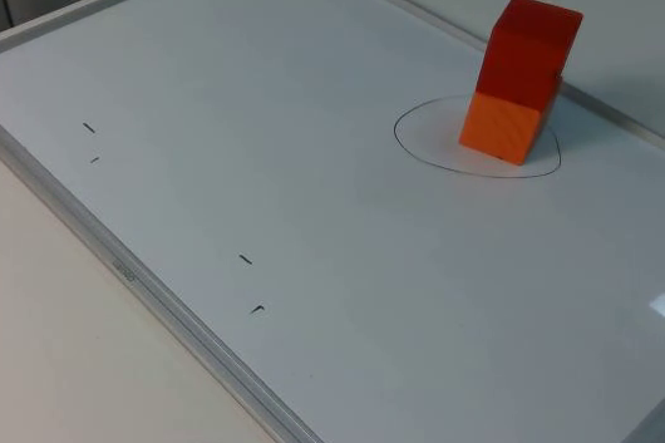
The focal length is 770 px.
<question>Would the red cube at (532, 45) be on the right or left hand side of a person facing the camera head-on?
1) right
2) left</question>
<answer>2) left</answer>
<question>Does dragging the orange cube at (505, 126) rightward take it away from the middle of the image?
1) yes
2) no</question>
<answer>1) yes</answer>
